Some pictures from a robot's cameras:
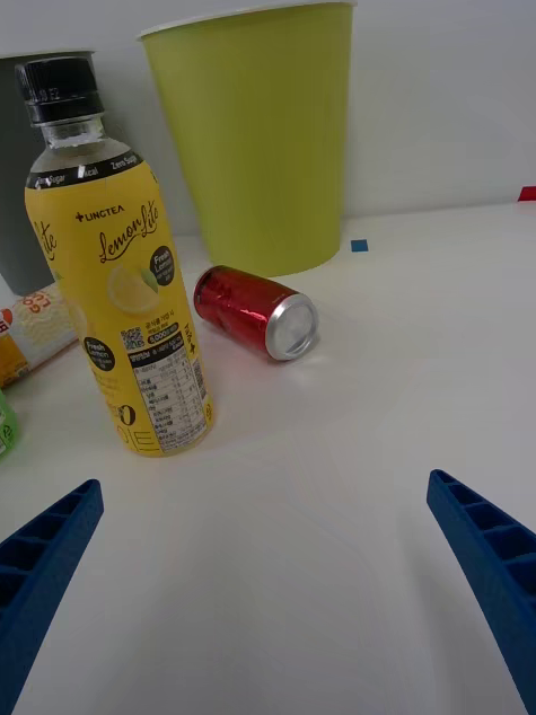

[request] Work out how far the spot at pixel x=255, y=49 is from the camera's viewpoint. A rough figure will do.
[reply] Around 35 cm.
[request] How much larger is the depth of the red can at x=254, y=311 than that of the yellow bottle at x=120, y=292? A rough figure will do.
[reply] Approximately 12 cm.
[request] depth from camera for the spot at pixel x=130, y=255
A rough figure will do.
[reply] 20 cm, roughly.
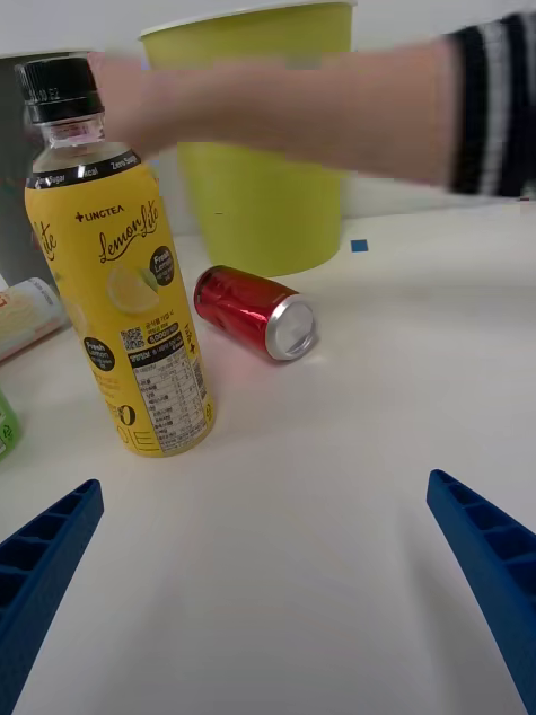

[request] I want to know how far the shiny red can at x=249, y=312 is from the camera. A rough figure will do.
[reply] Maybe 33 cm.
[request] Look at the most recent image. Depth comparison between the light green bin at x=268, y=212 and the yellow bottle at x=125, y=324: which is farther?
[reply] The light green bin.
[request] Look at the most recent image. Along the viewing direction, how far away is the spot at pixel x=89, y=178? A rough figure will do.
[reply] Estimated at 19 cm.
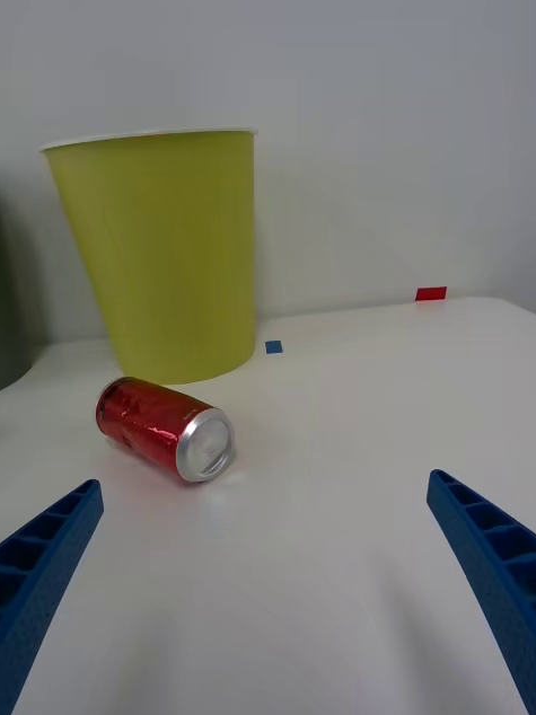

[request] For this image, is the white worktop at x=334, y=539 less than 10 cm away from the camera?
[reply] nope
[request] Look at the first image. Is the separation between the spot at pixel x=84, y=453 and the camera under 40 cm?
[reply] yep
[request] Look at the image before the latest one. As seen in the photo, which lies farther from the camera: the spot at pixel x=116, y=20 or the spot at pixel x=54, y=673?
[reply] The spot at pixel x=116, y=20, by depth.
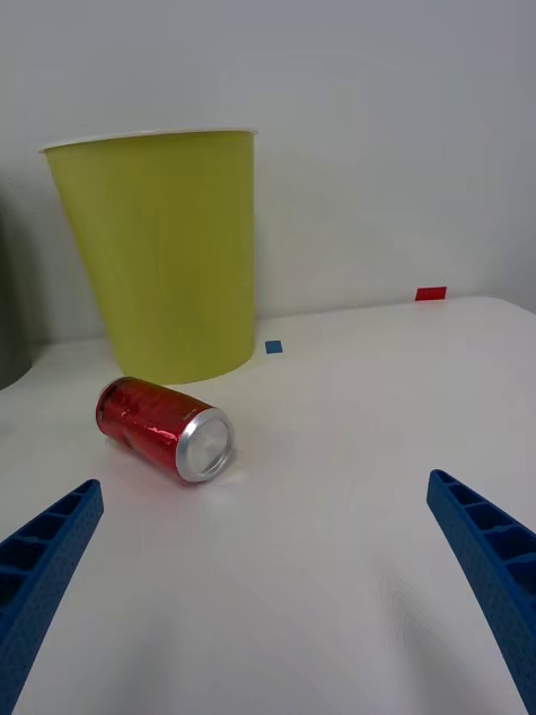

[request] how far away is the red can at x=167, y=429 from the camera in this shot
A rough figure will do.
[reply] That's 29 cm.
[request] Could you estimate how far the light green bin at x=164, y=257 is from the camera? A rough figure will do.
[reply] The light green bin at x=164, y=257 sits about 39 cm away.
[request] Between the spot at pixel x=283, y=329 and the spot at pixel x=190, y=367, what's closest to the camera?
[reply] Closer: the spot at pixel x=190, y=367
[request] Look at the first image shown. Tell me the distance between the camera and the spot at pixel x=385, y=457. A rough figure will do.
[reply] 25 cm.
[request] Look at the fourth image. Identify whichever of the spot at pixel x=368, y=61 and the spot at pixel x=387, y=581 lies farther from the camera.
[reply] The spot at pixel x=368, y=61, it's more distant.
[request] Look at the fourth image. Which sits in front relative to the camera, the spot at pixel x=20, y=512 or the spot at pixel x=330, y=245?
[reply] The spot at pixel x=20, y=512 is closest.
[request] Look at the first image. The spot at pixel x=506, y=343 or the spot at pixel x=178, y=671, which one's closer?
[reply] The spot at pixel x=178, y=671 is the nearer one.
